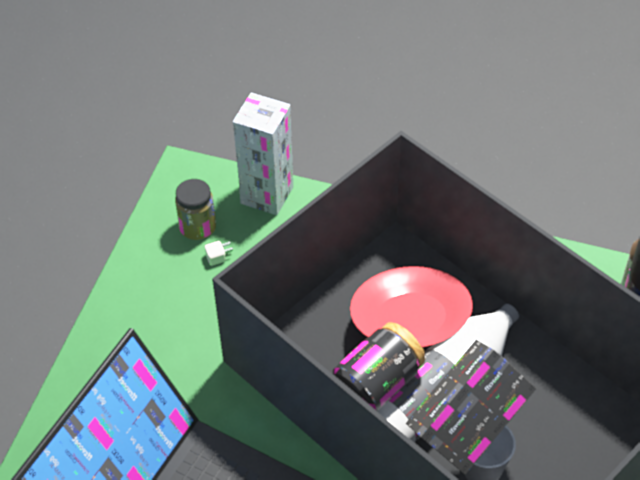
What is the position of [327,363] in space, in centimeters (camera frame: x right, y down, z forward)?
(1.2, 19.3, 199.7)

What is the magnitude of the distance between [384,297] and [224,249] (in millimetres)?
294

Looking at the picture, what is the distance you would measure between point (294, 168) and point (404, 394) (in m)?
1.267

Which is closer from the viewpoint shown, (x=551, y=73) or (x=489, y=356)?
(x=489, y=356)

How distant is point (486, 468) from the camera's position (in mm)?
1797

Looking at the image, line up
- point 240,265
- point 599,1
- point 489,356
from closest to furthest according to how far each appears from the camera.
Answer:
point 489,356 → point 240,265 → point 599,1

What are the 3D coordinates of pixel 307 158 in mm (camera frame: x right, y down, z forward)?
(-30, -196, 3068)

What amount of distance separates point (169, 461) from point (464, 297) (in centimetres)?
51.7

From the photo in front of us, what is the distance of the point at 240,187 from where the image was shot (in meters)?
2.163

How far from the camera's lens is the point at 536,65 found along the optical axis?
127.99 inches

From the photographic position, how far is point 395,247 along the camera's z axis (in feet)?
7.001

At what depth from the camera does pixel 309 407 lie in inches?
72.79

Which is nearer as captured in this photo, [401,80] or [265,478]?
[265,478]

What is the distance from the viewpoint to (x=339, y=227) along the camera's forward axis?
2.023 meters

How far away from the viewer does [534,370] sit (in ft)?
6.511

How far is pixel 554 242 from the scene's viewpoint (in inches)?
73.41

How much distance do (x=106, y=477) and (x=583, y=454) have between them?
2.288 feet
